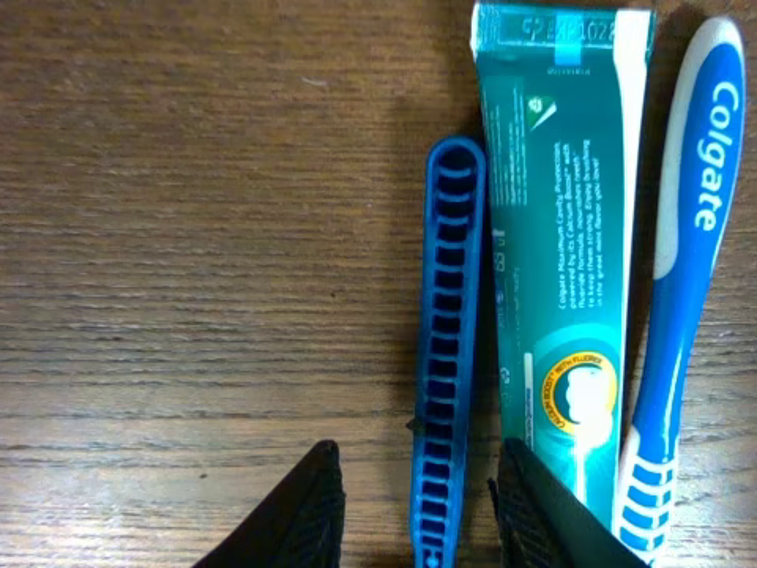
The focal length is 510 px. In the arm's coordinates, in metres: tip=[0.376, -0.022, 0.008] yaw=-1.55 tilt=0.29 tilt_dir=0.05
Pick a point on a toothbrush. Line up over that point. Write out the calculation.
Toothbrush: at (708, 104)
Going straight down, the gripper lands at: (419, 437)
Gap right in the image ~ 0.052 m
Gap up in the image ~ 0.067 m
Image right, in the arm's axes = (cos(yaw), sin(yaw)) = (cos(-1.55), sin(-1.55)) = (0.021, -1.000)
Image up, in the arm's axes = (-sin(yaw), cos(yaw)) = (1.000, 0.021)
Move = gap right * image right + gap up * image up = 0.052 * (0.021, -1.000) + 0.067 * (1.000, 0.021) = (0.068, -0.051) m
Goal = tip + move = (0.376, -0.022) + (0.068, -0.051) = (0.444, -0.073) m
Distance to move = sqrt(0.068**2 + (-0.051)**2) = 0.085 m
Already lined up (within 0.02 m)? 0.085 >= 0.02, so no
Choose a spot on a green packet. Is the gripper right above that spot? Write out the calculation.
Green packet: at (560, 56)
Going straight down, the gripper lands at: (419, 437)
Gap right in the image ~ 0.025 m
Gap up in the image ~ 0.075 m
Image right, in the arm's axes = (cos(yaw), sin(yaw)) = (cos(-1.55), sin(-1.55)) = (0.021, -1.000)
Image up, in the arm's axes = (-sin(yaw), cos(yaw)) = (1.000, 0.021)
Move = gap right * image right + gap up * image up = 0.025 * (0.021, -1.000) + 0.075 * (1.000, 0.021) = (0.076, -0.023) m
Goal = tip + move = (0.376, -0.022) + (0.076, -0.023) = (0.452, -0.045) m
Distance to move = sqrt(0.076**2 + (-0.023)**2) = 0.079 m
Lined up (within 0.02 m)? 0.079 >= 0.02, so no
